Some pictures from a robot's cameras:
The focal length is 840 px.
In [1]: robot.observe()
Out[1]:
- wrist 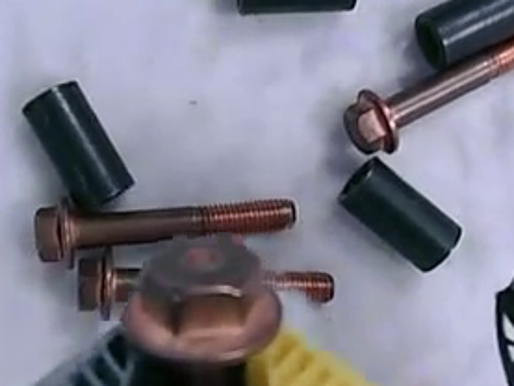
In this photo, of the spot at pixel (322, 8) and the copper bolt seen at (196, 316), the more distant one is the spot at pixel (322, 8).
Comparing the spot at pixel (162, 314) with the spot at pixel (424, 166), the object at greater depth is the spot at pixel (424, 166).
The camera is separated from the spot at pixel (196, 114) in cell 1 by 25 cm.
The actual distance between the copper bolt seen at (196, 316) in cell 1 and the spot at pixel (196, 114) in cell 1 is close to 14 cm.
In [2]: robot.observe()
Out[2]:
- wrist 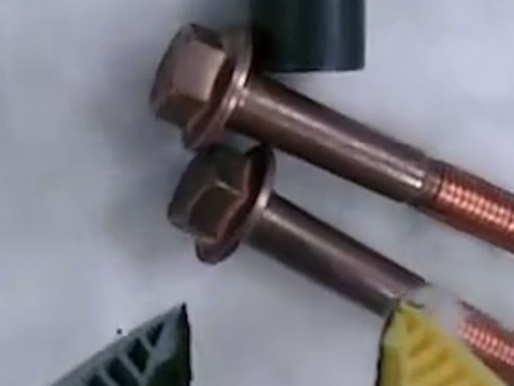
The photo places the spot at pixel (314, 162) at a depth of 14 cm.
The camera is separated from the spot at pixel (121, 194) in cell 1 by 24 cm.
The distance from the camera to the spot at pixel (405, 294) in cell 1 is 26 cm.
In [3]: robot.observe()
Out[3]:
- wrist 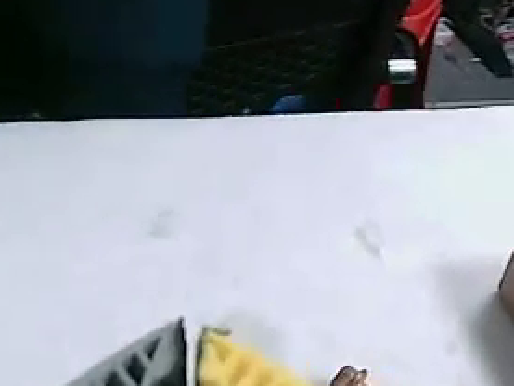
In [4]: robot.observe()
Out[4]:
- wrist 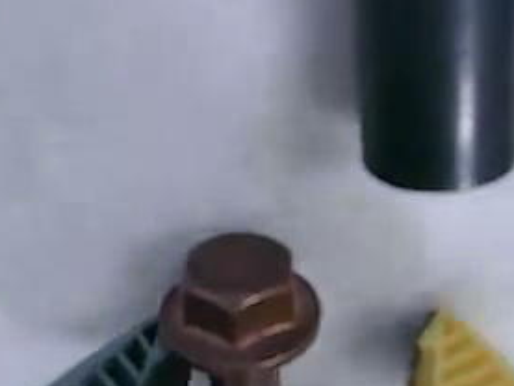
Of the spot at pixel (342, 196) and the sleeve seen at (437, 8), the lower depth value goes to the sleeve seen at (437, 8).
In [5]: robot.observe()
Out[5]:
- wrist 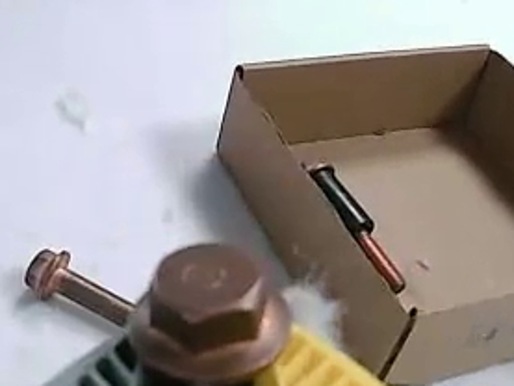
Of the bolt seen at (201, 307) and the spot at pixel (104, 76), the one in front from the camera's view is the bolt seen at (201, 307).
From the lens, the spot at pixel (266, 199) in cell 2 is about 14 cm away.
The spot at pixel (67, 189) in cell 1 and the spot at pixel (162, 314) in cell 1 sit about 14 cm from each other.
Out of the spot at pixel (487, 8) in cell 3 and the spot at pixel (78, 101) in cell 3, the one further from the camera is the spot at pixel (487, 8) in cell 3.
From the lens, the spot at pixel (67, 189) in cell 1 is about 24 cm away.
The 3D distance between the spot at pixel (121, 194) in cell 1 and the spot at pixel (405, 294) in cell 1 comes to 9 cm.
